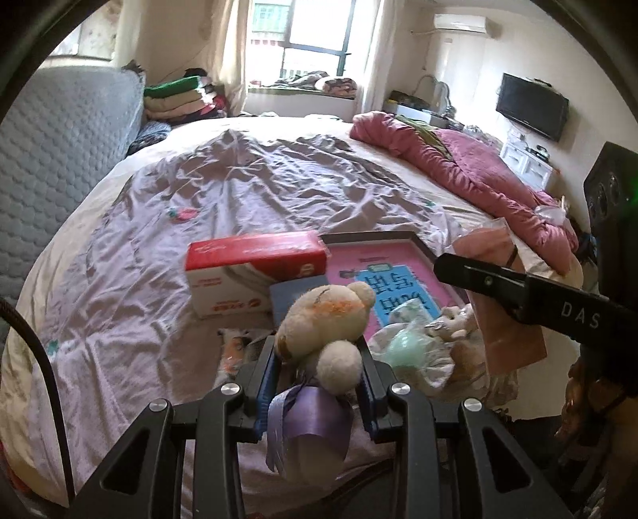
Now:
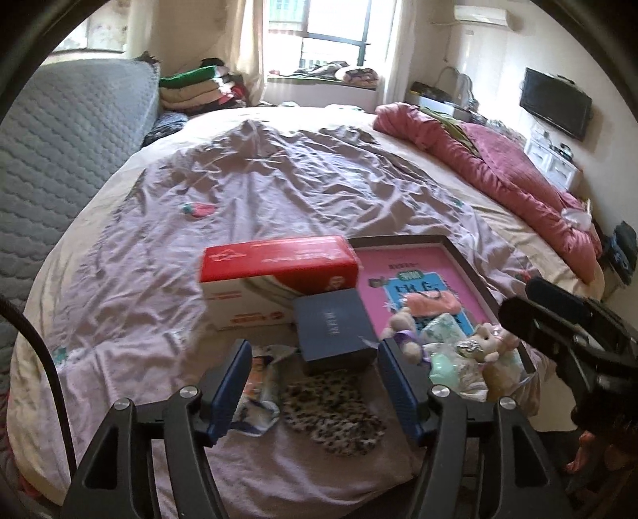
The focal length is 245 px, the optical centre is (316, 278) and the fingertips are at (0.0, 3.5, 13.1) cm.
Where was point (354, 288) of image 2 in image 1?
[323, 274]
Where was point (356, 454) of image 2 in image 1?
[329, 432]
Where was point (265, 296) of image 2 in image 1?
[244, 284]
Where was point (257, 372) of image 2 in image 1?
[237, 350]
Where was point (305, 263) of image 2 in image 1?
[279, 253]
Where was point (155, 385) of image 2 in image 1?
[143, 369]
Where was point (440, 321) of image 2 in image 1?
[407, 305]
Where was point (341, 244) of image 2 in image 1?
[312, 237]
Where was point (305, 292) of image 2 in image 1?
[279, 278]
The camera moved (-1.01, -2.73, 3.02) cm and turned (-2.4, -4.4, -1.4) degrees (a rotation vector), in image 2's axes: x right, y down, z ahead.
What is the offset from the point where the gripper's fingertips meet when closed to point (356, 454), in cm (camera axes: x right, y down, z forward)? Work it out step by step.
Same point in image 1: (329, 432)
Lens distortion: too large to triangulate
Estimated depth ≈ 18.8 cm
Right of the camera ≈ 3.8 cm
Down from the camera ≈ 16.8 cm
Offset = (right, down, depth) - fingertips = (3.8, 16.8, 18.8) - (0.0, 3.5, 13.1) = (3.8, 13.3, 5.7) cm
Would closing now pinch that exact spot? no
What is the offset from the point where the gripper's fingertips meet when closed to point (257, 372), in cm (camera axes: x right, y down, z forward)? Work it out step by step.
Same point in image 1: (237, 350)
Lens distortion: small
With the camera's turn undone = (237, 350) rotated by (2.4, 4.4, 1.4) degrees = (257, 336)
Shift in y = 336 - 372 = -36 px
Pixels from centre = 336 - 278 = 58 px
Depth = (focal length × move down - pixels from centre × move ahead) / shift = (245 × (-2.73) - 58 × 3.02) / (-36) = (-668.85 - 175.16) / (-36) = -844.01 / (-36) = 23.4 cm
Right of the camera ≈ -6.0 cm
Down from the camera ≈ 9.6 cm
Offset = (right, down, depth) - fingertips = (-6.0, 9.6, 23.4) - (0.0, 3.5, 13.1) = (-6.0, 6.1, 10.3) cm
Would closing now pinch that exact spot? no
